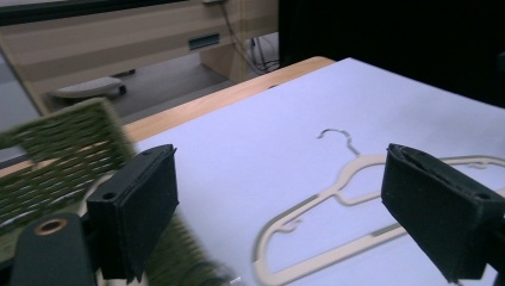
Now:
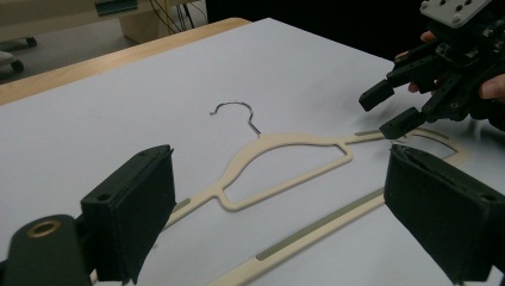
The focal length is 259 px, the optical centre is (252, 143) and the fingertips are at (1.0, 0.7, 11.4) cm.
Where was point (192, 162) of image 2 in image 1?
[311, 171]
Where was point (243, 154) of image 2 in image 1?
[349, 168]
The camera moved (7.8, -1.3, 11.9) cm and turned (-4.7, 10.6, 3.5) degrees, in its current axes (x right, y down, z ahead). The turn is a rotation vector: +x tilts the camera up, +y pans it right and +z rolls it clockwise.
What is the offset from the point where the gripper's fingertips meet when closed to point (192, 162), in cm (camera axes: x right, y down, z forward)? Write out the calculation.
Same point in image 1: (311, 171)
Lens distortion: small
Without the rotation = (311, 171) rotated by (4.7, -10.6, -3.5) degrees = (263, 147)
Disparity in x = 263 - 192 = 71 px
Pixels from centre = 263 - 252 = 11 px
Depth = (focal length × move right - pixels from centre × move ahead) / disparity = (259 × 7.8 - 11 × 11.9) / 71 = (2020.2 - 130.9) / 71 = 1889.3 / 71 = 26.6 cm
Right of the camera = (x - centre x) × depth / focal length = (192 - 252) × 26.6 / 259 = -6.2 cm
Down from the camera = (y - centre y) × depth / focal length = (162 - 143) × 26.6 / 259 = 2.0 cm
Offset = (right, down, depth) - fingertips = (-6.2, 2.0, 26.6) - (1.0, 0.7, 11.4) = (-7.2, 1.3, 15.2) cm
Between the fingers? no
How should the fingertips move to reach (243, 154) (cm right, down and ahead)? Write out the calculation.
Same point in image 1: (349, 168)
Lens distortion: small
Without the rotation = (349, 168) rotated by (4.7, -10.6, -3.5) degrees = (298, 142)
Disparity in x = 298 - 243 = 55 px
Pixels from centre = 298 - 252 = 46 px
Depth = (focal length × move right - pixels from centre × move ahead) / disparity = (259 × 7.8 - 46 × 11.9) / 55 = (2020.2 - 547.4) / 55 = 1472.8 / 55 = 26.8 cm
Right of the camera = (x - centre x) × depth / focal length = (243 - 252) × 26.8 / 259 = -0.9 cm
Down from the camera = (y - centre y) × depth / focal length = (154 - 143) × 26.8 / 259 = 1.1 cm
Offset = (right, down, depth) - fingertips = (-0.9, 1.1, 26.8) - (1.0, 0.7, 11.4) = (-1.9, 0.4, 15.4) cm
Between the fingers? no
